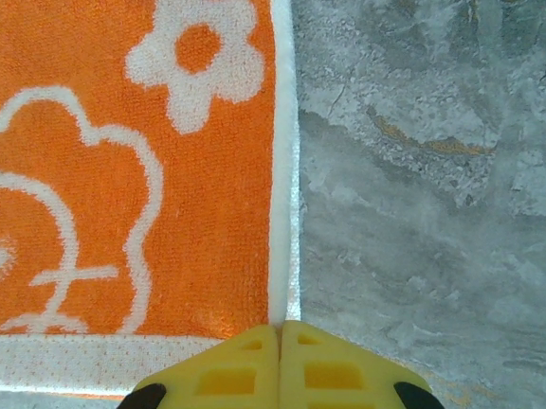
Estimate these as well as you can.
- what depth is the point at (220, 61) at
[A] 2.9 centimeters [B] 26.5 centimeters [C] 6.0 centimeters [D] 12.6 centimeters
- D
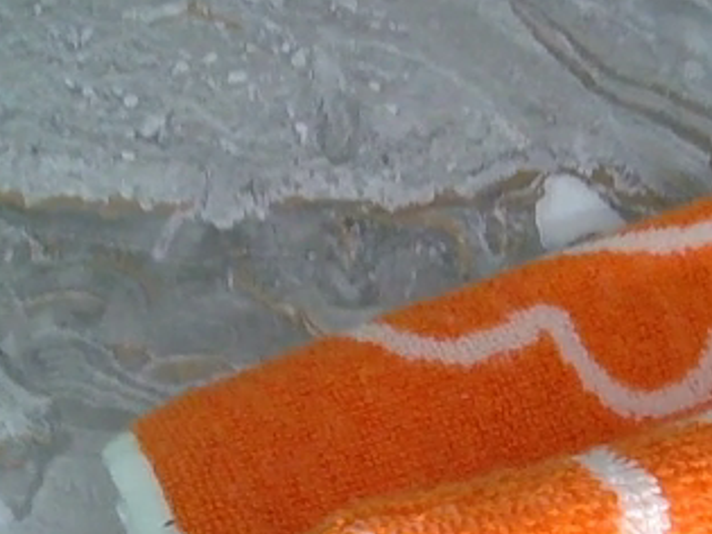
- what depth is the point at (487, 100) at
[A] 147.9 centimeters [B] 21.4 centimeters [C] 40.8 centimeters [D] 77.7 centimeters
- B
